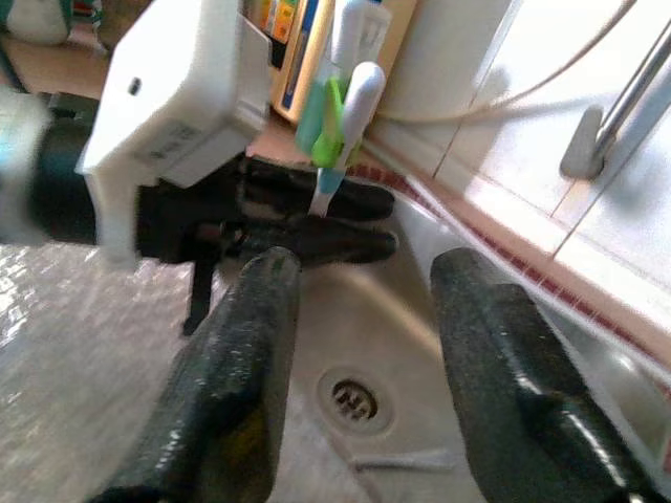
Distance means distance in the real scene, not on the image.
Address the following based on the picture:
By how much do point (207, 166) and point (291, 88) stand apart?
0.42m

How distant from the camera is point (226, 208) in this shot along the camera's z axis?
0.14 meters

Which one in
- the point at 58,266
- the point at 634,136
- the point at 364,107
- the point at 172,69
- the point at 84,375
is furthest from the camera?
the point at 634,136

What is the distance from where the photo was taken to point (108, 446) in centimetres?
16.0

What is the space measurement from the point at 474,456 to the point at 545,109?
0.49 m

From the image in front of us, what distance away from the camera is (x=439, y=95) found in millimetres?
561

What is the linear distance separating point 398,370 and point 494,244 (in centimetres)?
17.5

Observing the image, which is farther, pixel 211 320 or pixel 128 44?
pixel 128 44

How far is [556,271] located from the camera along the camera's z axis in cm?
45.6

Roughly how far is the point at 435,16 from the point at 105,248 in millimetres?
553

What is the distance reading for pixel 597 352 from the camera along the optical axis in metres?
0.38

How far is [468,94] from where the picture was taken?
534 mm

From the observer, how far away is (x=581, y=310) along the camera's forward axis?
39.9 centimetres

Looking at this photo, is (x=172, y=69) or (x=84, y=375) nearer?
(x=172, y=69)

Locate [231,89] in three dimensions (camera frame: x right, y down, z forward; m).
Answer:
(-0.024, -0.036, 0.096)

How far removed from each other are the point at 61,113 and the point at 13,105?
0.51 inches

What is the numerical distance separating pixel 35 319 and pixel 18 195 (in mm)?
90

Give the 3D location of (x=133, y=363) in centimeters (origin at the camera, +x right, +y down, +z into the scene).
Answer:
(-9.2, 5.2, 19.1)

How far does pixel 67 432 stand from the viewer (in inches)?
6.30

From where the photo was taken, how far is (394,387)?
45.0cm

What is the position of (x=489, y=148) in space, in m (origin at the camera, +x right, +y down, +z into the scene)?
(0.193, -0.126, 0.526)

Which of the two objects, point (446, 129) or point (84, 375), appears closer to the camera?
point (84, 375)

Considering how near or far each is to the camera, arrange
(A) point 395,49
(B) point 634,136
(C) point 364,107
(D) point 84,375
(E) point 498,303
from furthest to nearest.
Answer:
(A) point 395,49 → (B) point 634,136 → (D) point 84,375 → (C) point 364,107 → (E) point 498,303
